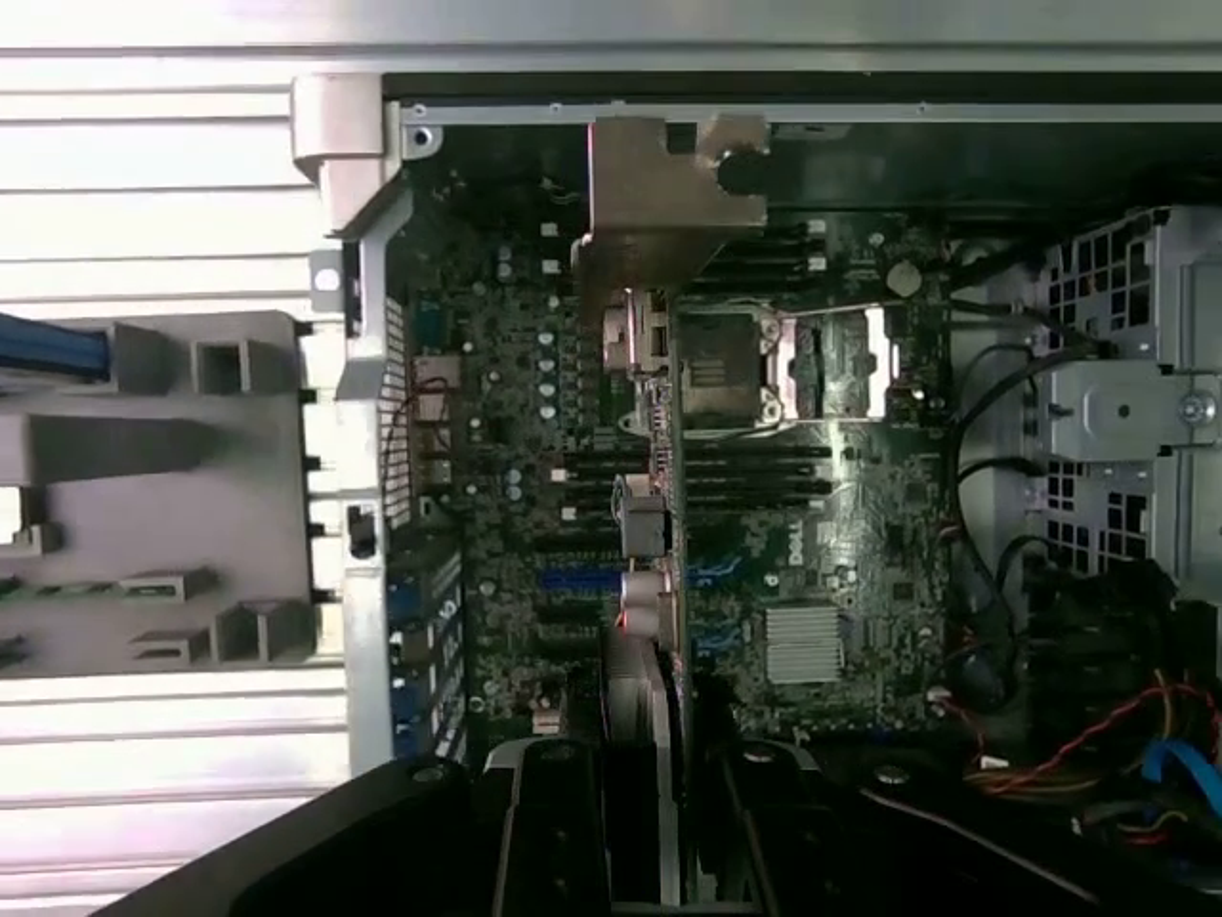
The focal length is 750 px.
A grasp on the square heat sink requires a jaw opening of about 1.7 inches.
Checking the grey holder against the open computer case, the one with less depth is the open computer case.
From the lens, the motherboard is about 16.8 inches away.
The processor socket is at a depth of 16.9 inches.
